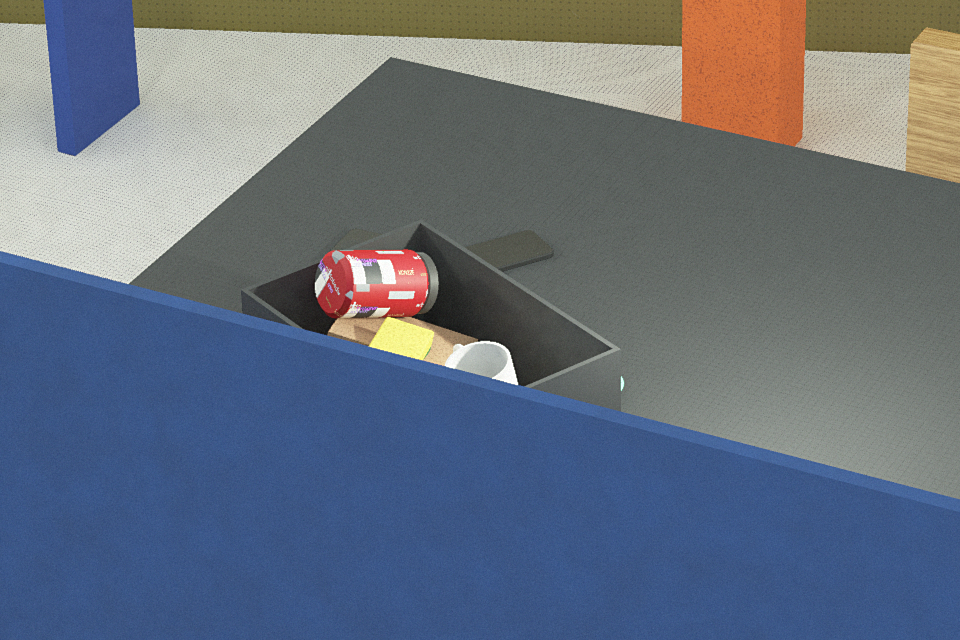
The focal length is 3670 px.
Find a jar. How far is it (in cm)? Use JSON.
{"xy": [376, 283], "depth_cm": 424.9}
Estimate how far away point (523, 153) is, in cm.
488.5
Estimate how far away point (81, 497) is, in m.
4.018
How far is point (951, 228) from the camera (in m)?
4.689
